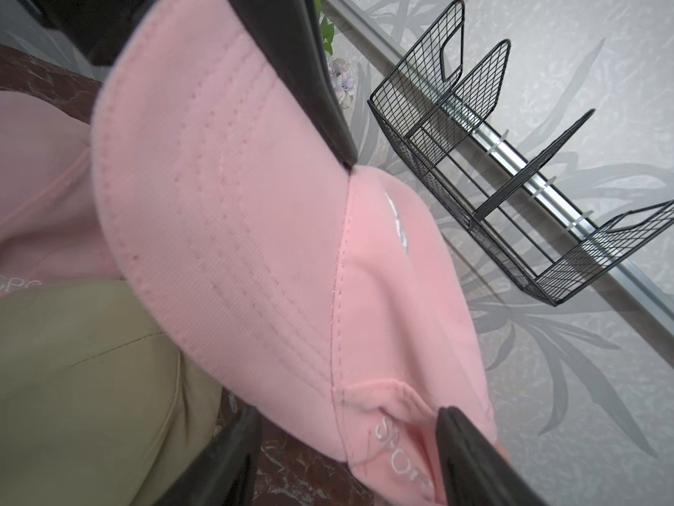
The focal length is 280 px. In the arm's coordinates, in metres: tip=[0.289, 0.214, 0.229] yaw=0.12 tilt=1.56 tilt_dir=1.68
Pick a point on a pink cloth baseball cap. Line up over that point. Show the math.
Pink cloth baseball cap: pixel (282, 255)
Where the gripper would land: (336, 427)
Error right in the picture ≈ -0.046 m
Error up in the picture ≈ 0.021 m
Picture right, in the arm's axes = (cos(yaw), sin(yaw)) = (cos(0.12), sin(0.12)) = (0.993, 0.120)
Picture up, in the arm's axes = (-sin(yaw), cos(yaw)) = (-0.120, 0.993)
Move = error right × picture right + error up × picture up = -0.046 × (0.993, 0.120) + 0.021 × (-0.120, 0.993) = (-0.048, 0.015) m
Goal = tip + move = (0.289, 0.214) + (-0.048, 0.015) = (0.241, 0.229) m
Length of the move = √((-0.048)² + 0.015²) = 0.050 m
Already lined up (within 0.02 m)? 0.050 ≥ 0.02, so no
